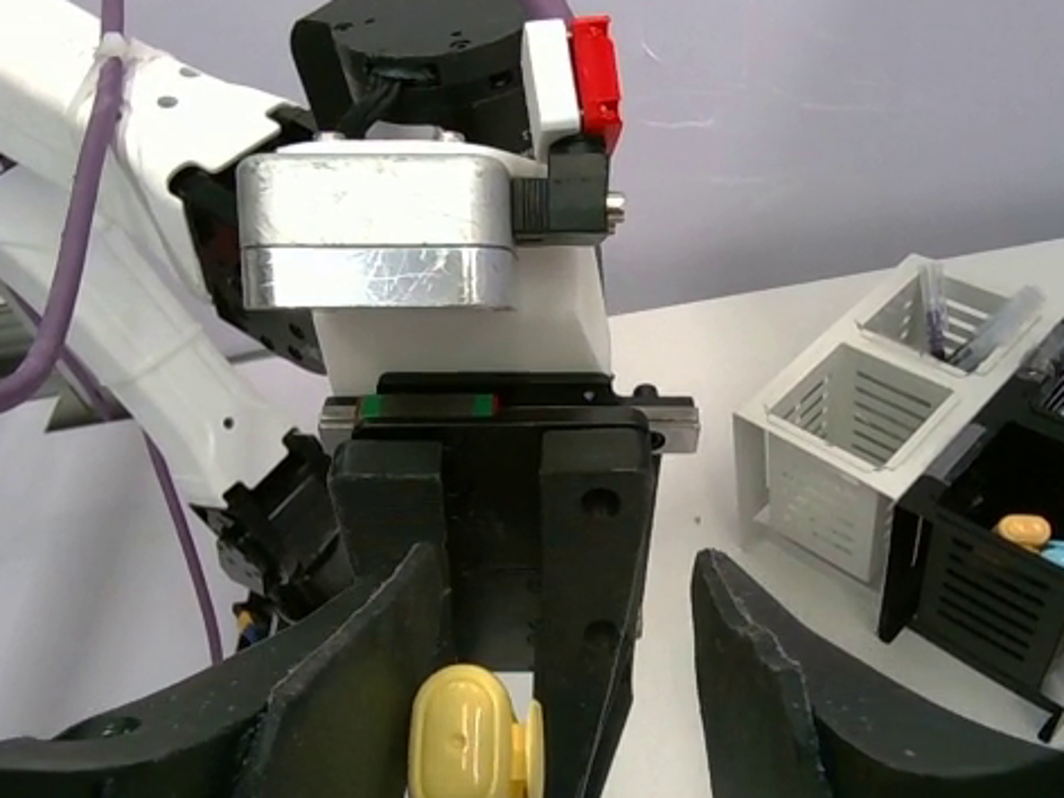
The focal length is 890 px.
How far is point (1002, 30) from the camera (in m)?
0.690
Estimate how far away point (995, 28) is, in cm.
68.8
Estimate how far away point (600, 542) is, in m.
0.179
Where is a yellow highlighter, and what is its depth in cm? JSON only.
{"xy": [474, 763], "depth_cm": 11.7}
